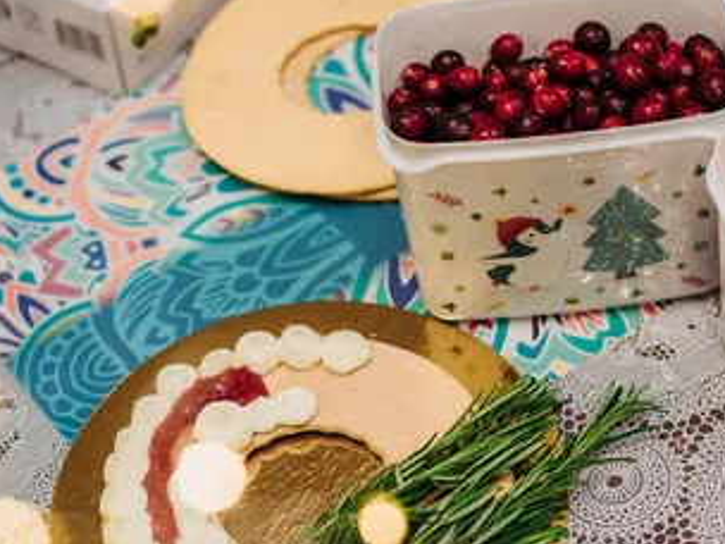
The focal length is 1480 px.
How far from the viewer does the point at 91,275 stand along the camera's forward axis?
41.6 inches

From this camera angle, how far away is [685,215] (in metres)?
0.93

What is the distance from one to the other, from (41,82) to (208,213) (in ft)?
0.66

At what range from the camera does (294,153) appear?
1088 millimetres

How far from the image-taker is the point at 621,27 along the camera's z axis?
1.00 metres

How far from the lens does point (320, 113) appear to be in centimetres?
112

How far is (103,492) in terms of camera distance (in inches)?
36.2

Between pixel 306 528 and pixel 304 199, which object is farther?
pixel 304 199

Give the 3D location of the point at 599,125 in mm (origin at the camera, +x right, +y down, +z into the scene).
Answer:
(146, -91, 911)

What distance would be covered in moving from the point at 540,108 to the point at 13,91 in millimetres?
464

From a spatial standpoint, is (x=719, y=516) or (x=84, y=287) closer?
(x=719, y=516)

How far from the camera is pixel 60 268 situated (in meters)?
1.06

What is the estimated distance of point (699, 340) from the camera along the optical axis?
965 mm

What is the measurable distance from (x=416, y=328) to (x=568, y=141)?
177 millimetres

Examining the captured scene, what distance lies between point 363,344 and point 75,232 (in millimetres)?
249

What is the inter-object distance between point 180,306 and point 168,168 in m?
0.13

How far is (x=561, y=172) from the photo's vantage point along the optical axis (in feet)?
2.94

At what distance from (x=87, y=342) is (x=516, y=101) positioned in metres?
0.33

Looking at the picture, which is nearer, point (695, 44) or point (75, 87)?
point (695, 44)

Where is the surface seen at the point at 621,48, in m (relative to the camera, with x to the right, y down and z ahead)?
(0.17, -0.14, 0.96)

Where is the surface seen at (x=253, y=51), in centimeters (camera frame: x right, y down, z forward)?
(-8, -17, 115)
